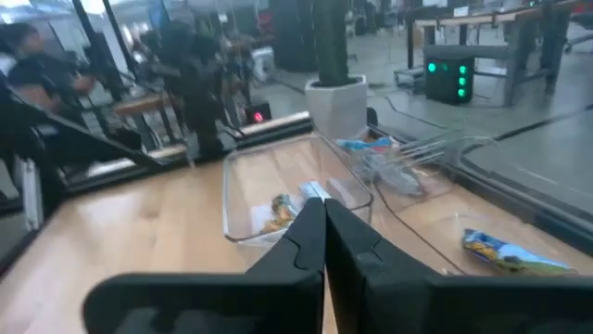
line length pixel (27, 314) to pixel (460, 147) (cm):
66.2
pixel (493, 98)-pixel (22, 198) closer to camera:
pixel (22, 198)
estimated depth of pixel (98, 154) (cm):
74.8
